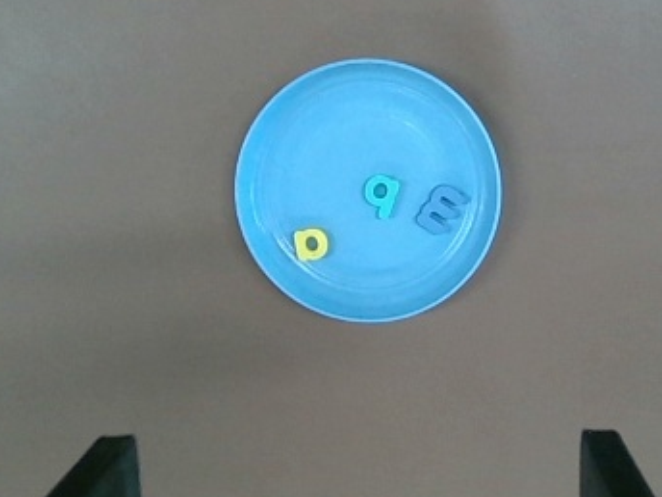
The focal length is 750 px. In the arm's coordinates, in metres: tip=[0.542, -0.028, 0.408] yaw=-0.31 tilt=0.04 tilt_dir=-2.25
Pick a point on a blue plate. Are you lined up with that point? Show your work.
Blue plate: at (368, 189)
Going straight down, the gripper lands at: (405, 177)
Gap right in the image ≈ -0.028 m
Gap up in the image ≈ -0.008 m
Image right, in the arm's axes = (cos(yaw), sin(yaw)) = (cos(-0.31), sin(-0.31)) = (0.952, -0.305)
Image up, in the arm's axes = (-sin(yaw), cos(yaw)) = (0.305, 0.952)
Move = gap right × image right + gap up × image up = -0.028 × (0.952, -0.305) + (-0.008) × (0.305, 0.952) = (-0.029, 0.001) m
Goal = tip + move = (0.542, -0.028) + (-0.029, 0.001) = (0.513, -0.027) m
Distance to move = √((-0.029)² + 0.001²) = 0.029 m
Lined up (within 0.02 m)? 0.029 ≥ 0.02, so no
